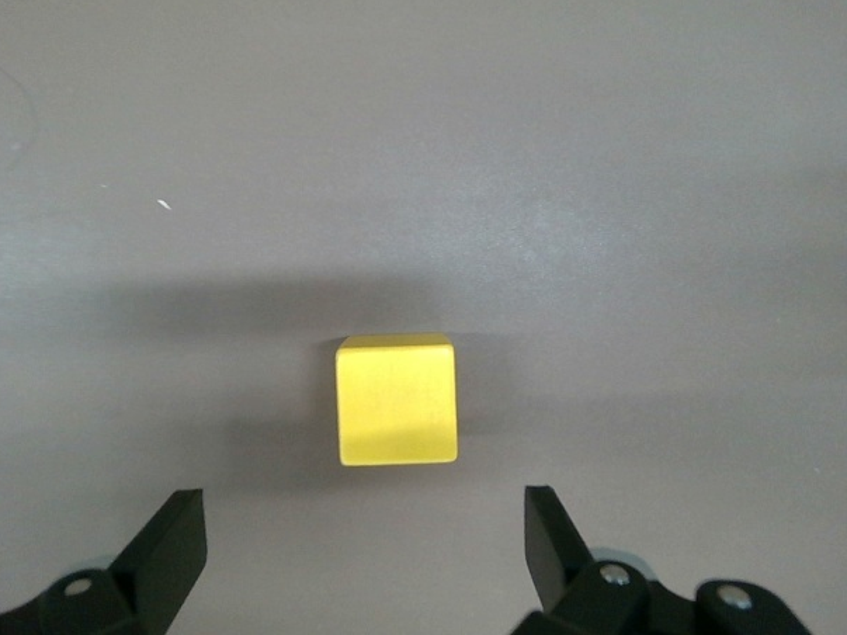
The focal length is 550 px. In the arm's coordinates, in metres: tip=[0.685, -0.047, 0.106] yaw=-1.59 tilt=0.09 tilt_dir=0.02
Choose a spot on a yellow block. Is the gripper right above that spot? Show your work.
Yellow block: at (398, 401)
Going straight down, the gripper lands at: (374, 439)
Gap right in the picture ≈ 0.011 m
Gap up in the picture ≈ 0.015 m
Picture right, in the arm's axes = (cos(yaw), sin(yaw)) = (cos(-1.59), sin(-1.59)) = (-0.019, -1.000)
Picture up, in the arm's axes = (-sin(yaw), cos(yaw)) = (1.000, -0.019)
Move = gap right × picture right + gap up × picture up = 0.011 × (-0.019, -1.000) + 0.015 × (1.000, -0.019) = (0.015, -0.011) m
Goal = tip + move = (0.685, -0.047) + (0.015, -0.011) = (0.700, -0.058) m
Length of the move = √(0.015² + (-0.011)²) = 0.019 m
Lined up (within 0.02 m)? 0.019 < 0.02, so yes
